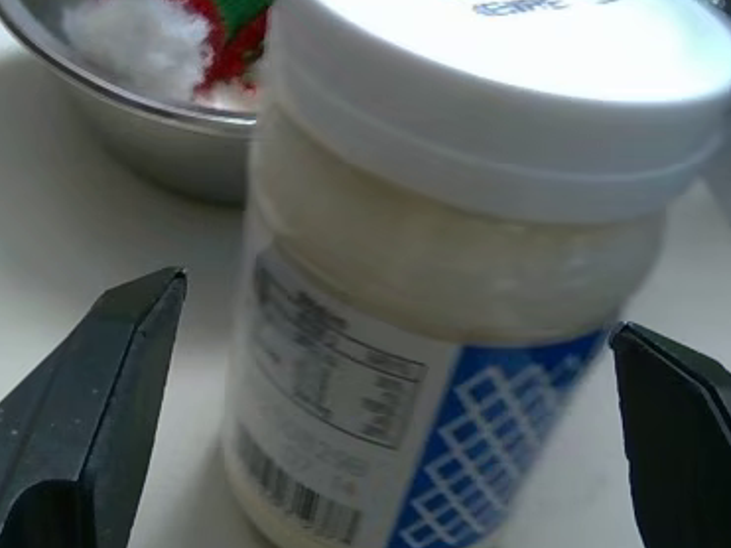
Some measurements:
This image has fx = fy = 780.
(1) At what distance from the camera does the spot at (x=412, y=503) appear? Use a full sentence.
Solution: The camera's distance to the spot at (x=412, y=503) comes out to 0.120m.
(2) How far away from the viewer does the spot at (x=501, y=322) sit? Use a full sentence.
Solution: From the viewpoint of this photo, the spot at (x=501, y=322) is 0.097m away.
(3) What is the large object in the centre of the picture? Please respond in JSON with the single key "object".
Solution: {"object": "jar with a white lid"}
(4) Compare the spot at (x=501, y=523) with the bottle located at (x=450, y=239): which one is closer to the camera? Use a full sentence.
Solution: Between the spot at (x=501, y=523) and the bottle located at (x=450, y=239), the one closer to the camera is the bottle located at (x=450, y=239).
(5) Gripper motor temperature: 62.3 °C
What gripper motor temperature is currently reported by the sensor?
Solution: 62.3 °C
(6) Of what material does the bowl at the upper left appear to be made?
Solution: The bowl appears to be made of shiny metal, possibly stainless steel.
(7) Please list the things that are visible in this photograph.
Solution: The photograph shows a lidded jar with a blue and white label, a metal bowl holding white, red and green items, two dark gripper fingers, and a white surface.
